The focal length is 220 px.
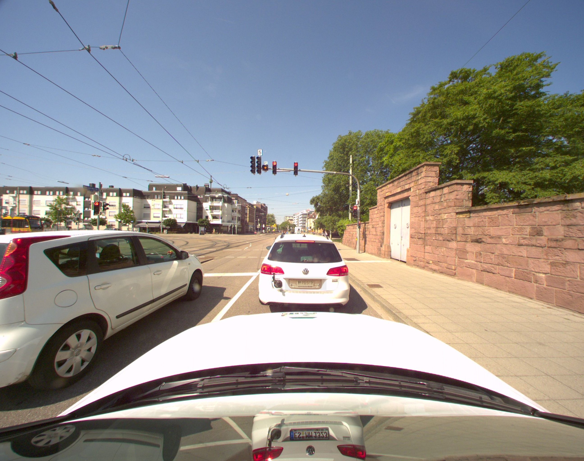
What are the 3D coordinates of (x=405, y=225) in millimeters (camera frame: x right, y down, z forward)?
(4969, -176, 9954)

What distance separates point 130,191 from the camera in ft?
202

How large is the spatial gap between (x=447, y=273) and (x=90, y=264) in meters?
8.18

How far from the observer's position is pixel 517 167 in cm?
1199

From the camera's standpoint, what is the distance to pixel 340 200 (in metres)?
27.7

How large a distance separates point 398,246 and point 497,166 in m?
9.19

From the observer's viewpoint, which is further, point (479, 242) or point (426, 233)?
point (426, 233)

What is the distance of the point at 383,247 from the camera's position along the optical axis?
11.7 m

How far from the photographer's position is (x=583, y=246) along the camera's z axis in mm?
3558

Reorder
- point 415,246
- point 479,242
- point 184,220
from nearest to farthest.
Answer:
point 479,242
point 415,246
point 184,220

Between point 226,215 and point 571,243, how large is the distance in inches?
2867

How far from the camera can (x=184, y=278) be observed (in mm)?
4353

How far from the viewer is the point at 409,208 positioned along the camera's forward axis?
9548 mm

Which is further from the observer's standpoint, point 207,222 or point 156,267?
point 207,222

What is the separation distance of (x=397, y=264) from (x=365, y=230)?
241 inches

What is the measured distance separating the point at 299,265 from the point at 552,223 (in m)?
4.70

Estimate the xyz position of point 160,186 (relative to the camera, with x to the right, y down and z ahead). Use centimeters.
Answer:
(-4242, -1303, 6819)

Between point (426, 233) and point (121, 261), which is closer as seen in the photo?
point (121, 261)

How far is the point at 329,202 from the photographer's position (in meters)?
25.9

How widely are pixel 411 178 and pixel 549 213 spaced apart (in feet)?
16.9

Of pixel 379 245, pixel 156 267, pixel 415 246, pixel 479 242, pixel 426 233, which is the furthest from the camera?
pixel 379 245

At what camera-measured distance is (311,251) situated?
396 cm

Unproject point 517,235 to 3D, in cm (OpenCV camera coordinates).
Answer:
(468, 13, 462)
